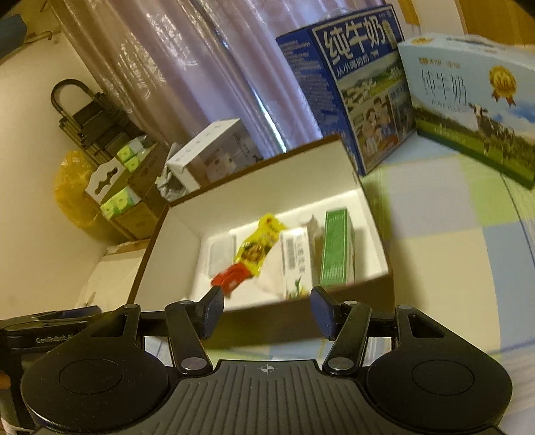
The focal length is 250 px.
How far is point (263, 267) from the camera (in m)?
0.362
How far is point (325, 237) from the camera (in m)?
0.309
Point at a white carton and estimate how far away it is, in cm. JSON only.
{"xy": [223, 148], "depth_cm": 54.7}
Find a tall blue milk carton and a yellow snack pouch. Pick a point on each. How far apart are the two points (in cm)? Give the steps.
Tall blue milk carton: at (344, 61), depth ≈ 29.5 cm
Yellow snack pouch: at (257, 245), depth ≈ 41.6 cm
Gap across the image ≈ 30.5 cm
Depth gap = 41.6 - 29.5 = 12.1 cm
Distance = sqrt(gap across the image^2 + depth gap^2) = sqrt(30.5^2 + 12.1^2) = 32.8 cm
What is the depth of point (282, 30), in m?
0.962
